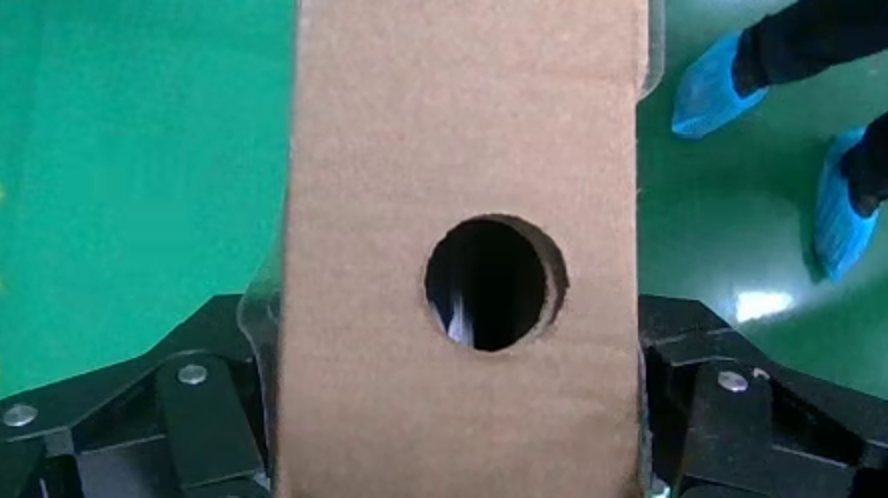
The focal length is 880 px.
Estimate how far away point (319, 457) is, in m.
0.114
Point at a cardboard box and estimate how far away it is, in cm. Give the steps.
Location: (459, 481)
Edges: (288, 199), (635, 203)
Apparent span = sqrt((635 - 288)^2 + (203 - 199)^2) = 347 px
Real span ≈ 4.8 cm
Distance from the camera = focal length * real span / apparent span = 880 * 4.8 / 347 = 12.2 cm
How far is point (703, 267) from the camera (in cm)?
144.5
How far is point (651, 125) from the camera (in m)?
1.478
